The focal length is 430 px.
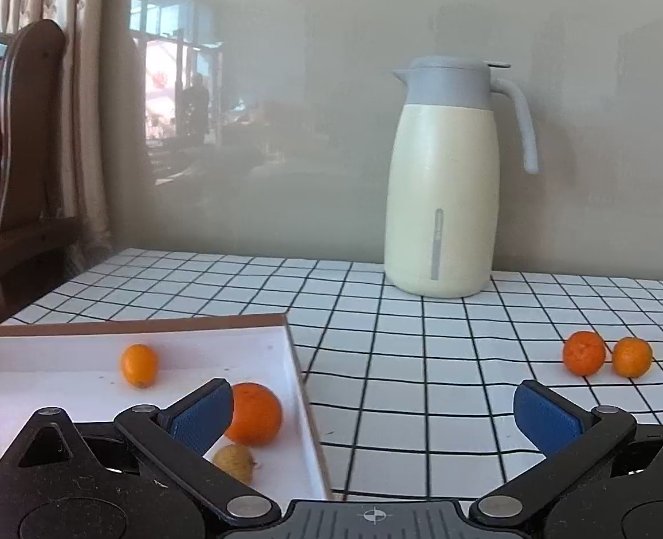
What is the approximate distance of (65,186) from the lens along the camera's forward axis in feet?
2.001

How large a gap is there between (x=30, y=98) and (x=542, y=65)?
75.3 cm

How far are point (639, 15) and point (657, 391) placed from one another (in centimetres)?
53.1

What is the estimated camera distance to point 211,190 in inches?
24.88

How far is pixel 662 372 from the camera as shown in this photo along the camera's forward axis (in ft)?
0.986

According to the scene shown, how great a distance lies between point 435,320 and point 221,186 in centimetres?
38.3

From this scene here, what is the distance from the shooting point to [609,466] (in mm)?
69

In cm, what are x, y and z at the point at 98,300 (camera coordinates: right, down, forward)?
(-28.2, 3.5, 46.2)

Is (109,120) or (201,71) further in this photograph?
(109,120)

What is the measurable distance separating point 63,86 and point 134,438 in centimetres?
71.3

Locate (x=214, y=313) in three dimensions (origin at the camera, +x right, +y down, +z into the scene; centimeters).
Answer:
(-12.3, 4.5, 43.8)

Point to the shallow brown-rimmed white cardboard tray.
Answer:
(293, 343)

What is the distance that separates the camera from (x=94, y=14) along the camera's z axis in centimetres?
53.5

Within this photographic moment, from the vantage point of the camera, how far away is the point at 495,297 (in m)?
0.471

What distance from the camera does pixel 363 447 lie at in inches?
10.02

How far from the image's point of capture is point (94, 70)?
575 mm

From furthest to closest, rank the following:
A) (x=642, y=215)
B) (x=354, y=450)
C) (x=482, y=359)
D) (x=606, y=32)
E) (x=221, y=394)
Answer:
(x=642, y=215) > (x=606, y=32) > (x=482, y=359) > (x=354, y=450) > (x=221, y=394)

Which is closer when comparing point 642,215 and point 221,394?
point 221,394
